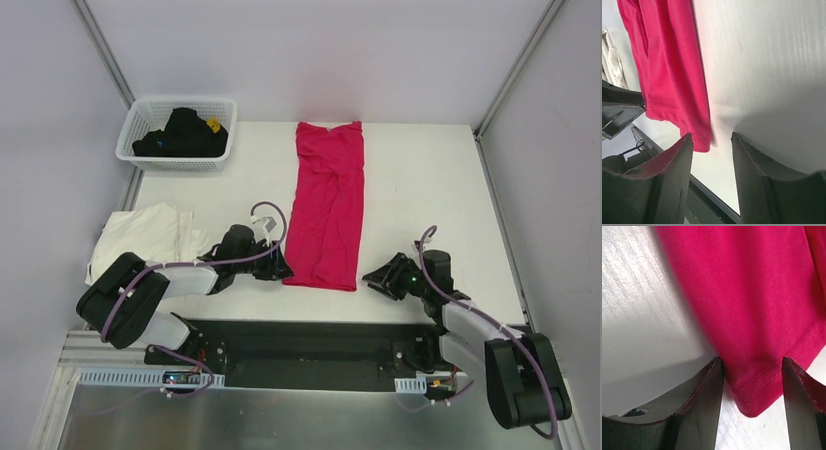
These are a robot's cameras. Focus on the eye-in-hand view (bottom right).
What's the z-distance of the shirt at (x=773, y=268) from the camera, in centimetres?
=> 14.3
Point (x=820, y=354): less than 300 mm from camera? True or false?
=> True
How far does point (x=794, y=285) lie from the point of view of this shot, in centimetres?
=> 15.9
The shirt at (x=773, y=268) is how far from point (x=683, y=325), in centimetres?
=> 5.8
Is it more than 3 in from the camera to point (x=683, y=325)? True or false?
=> True
